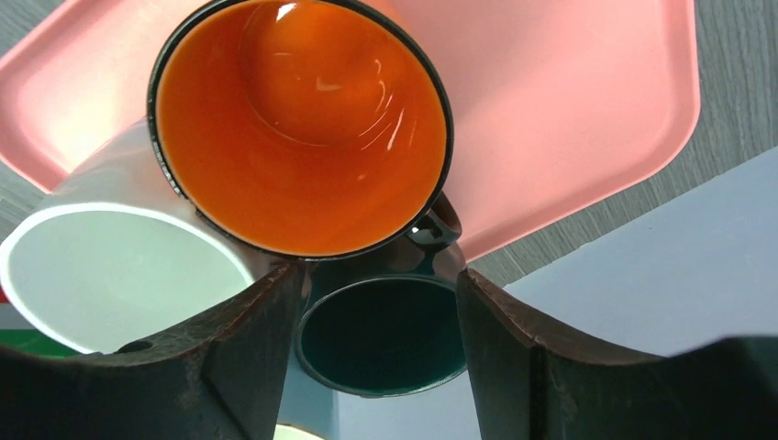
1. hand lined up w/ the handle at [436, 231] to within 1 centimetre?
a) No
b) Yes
a)
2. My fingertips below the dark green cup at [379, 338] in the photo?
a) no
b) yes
a)
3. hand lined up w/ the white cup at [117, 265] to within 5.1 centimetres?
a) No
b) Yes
a)
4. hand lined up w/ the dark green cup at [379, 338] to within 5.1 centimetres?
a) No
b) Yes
a)
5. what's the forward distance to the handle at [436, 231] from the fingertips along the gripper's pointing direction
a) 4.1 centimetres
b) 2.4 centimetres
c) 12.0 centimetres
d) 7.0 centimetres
b)
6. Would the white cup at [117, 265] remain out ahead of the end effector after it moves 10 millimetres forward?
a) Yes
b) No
a)
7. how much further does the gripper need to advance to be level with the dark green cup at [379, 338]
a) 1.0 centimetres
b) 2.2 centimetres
a)
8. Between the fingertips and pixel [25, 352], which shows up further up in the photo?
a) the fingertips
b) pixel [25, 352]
a)
